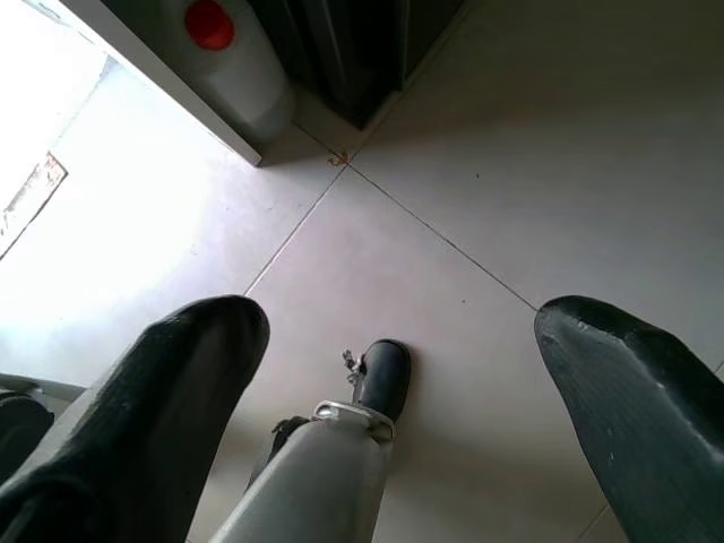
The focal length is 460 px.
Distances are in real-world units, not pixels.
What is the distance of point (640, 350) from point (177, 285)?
2.335ft

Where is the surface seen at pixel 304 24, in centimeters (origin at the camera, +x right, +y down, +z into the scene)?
(-6.0, -25.4, 47.2)

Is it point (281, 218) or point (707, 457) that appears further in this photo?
point (281, 218)

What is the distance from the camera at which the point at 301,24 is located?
476 millimetres

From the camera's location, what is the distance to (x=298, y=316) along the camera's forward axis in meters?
0.689

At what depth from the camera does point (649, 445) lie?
0.067 metres

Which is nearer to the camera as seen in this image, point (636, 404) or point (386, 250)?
point (636, 404)

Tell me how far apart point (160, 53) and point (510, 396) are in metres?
0.611

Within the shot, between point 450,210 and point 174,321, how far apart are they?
638mm

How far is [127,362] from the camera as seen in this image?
6.6cm

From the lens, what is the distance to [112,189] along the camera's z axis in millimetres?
715

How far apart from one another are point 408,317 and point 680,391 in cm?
62.4

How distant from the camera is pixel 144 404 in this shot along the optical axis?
6.1 centimetres

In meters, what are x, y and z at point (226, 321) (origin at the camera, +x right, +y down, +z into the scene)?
(-0.025, 0.009, 0.084)

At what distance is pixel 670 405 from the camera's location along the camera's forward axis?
0.206 ft

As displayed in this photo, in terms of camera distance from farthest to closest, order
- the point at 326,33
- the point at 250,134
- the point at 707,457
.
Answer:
the point at 250,134, the point at 326,33, the point at 707,457

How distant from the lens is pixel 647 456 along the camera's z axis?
2.67 inches
